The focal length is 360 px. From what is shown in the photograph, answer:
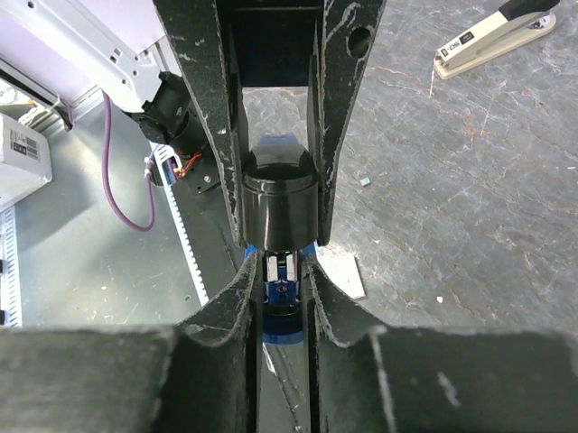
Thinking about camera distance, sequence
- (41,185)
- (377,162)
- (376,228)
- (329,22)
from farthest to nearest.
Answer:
(41,185)
(377,162)
(376,228)
(329,22)

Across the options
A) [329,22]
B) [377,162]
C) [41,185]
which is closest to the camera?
[329,22]

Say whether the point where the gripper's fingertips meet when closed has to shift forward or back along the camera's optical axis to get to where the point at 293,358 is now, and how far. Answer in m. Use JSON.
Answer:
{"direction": "forward", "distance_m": 0.284}

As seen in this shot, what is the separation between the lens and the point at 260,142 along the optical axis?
0.159 meters

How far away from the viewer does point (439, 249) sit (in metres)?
0.419

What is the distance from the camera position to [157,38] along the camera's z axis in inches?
29.60

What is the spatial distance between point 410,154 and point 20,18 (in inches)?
18.08

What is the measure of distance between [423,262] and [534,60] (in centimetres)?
30.3

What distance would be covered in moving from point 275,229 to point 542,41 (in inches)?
21.03

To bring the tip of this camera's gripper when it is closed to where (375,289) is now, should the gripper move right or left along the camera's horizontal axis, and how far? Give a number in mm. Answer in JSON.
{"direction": "right", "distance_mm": 109}

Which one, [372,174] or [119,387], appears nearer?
[119,387]

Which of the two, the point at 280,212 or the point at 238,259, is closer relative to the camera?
the point at 280,212

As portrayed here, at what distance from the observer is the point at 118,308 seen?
0.551 m

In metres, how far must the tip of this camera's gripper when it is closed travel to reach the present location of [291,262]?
0.020

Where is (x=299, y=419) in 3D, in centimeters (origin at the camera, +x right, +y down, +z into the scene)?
(1.4, 23.5, 40.8)

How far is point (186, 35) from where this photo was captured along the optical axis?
10.8 centimetres

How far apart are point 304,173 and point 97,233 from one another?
0.607 meters

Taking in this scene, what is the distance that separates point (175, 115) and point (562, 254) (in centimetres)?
49.9

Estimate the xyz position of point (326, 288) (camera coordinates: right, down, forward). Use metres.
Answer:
(0.011, 0.020, 0.102)

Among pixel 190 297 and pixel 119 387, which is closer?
pixel 119 387

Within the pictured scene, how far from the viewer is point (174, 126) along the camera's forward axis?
0.498 m

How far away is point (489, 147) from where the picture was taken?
0.437m

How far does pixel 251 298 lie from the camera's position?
9.7cm

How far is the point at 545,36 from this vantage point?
1.509ft

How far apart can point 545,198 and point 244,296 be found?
43.1cm

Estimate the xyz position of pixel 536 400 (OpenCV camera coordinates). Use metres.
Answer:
(0.021, 0.016, 0.030)

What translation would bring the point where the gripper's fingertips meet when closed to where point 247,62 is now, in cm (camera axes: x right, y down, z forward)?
(-1.6, -8.6, 0.5)
